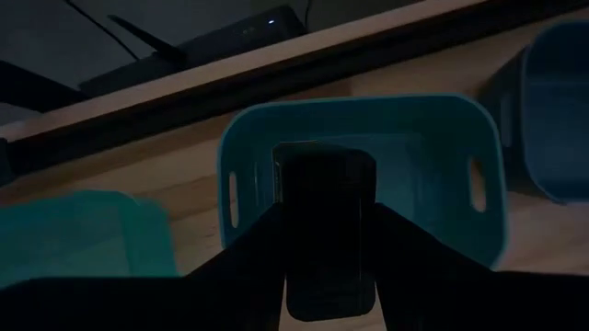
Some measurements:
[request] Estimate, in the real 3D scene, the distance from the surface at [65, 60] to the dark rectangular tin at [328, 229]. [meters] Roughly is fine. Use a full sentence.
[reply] The distance of the surface at [65, 60] from the dark rectangular tin at [328, 229] is about 1.31 meters.
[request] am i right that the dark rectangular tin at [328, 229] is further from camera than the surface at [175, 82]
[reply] nope
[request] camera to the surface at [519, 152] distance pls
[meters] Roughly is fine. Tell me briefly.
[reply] The surface at [519, 152] is at a depth of 0.17 meters.
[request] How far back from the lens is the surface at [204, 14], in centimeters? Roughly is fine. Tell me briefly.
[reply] The depth of the surface at [204, 14] is 108 centimeters.
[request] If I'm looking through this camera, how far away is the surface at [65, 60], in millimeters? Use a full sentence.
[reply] Measured from the camera, the surface at [65, 60] is 1033 millimeters away.
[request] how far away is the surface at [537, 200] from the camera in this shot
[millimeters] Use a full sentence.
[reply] The camera is separated from the surface at [537, 200] by 220 millimeters.
